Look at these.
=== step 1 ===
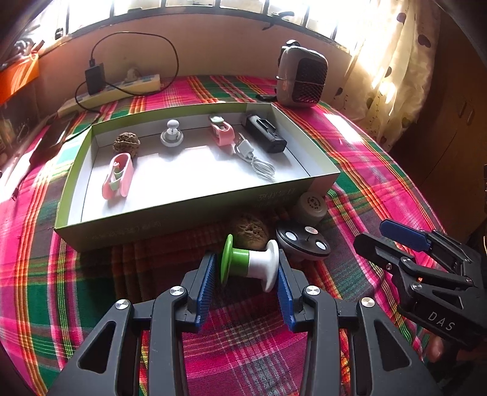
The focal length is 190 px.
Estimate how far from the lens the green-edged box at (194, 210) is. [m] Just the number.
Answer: 0.120
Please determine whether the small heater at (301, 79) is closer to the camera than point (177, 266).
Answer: no
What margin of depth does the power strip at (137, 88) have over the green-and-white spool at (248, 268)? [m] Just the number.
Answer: 0.181
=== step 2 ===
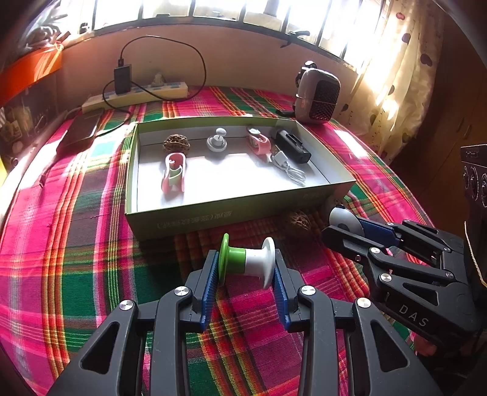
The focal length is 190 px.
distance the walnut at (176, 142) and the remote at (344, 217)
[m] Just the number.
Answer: 0.182
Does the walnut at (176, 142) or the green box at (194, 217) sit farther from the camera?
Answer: walnut
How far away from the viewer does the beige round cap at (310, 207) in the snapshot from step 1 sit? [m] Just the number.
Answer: 0.149
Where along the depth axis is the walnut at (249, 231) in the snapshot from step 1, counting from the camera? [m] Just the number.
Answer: 0.122
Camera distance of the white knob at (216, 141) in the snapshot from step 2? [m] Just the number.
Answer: 0.219
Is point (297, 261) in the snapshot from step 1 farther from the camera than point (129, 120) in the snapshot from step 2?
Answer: no
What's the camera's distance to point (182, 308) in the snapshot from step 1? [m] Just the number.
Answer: 0.071
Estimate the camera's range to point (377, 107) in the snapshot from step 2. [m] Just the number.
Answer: 0.547
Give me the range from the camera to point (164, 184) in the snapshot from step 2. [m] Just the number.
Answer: 0.163
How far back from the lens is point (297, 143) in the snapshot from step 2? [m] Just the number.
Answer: 0.253
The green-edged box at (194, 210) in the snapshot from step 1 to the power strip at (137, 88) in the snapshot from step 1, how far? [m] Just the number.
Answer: 0.355
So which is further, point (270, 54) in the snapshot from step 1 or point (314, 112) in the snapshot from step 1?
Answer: point (270, 54) in the snapshot from step 1
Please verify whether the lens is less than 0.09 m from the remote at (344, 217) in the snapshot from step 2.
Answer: no
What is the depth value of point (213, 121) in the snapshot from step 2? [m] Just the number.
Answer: 0.232
